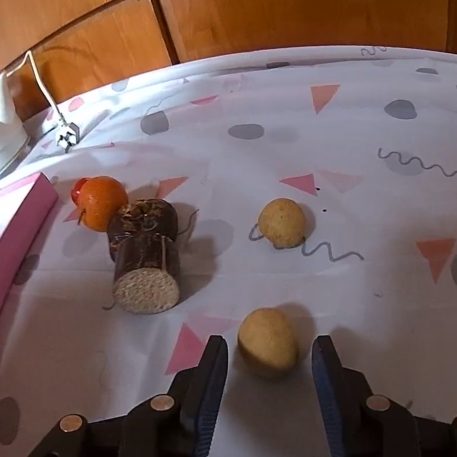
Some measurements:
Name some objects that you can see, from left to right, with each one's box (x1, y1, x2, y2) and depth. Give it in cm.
1. orange fruit: [77, 176, 129, 233], 18.2 cm
2. brown cut vegetable: [107, 199, 178, 261], 17.5 cm
3. brown cut vegetable: [112, 233, 180, 314], 13.7 cm

